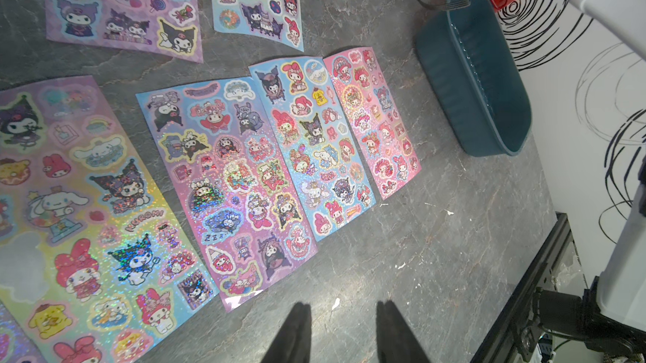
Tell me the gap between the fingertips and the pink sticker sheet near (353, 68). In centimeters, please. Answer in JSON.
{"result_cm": 26.0}

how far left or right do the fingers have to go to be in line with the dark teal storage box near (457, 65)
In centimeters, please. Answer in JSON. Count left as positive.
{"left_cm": -15.7}

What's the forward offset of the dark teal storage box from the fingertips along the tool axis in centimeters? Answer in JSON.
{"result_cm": 30.1}

